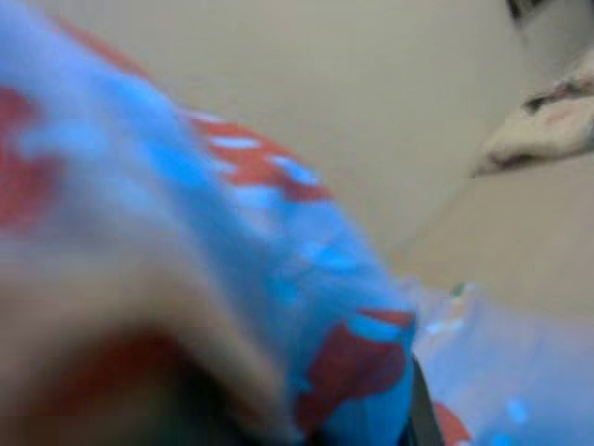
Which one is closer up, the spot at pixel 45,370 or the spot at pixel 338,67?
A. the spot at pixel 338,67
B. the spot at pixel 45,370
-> B
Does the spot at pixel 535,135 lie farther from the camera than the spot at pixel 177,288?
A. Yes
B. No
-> A
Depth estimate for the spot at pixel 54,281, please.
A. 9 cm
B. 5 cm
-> A
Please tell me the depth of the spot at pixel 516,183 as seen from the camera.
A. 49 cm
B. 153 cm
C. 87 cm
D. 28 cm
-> C
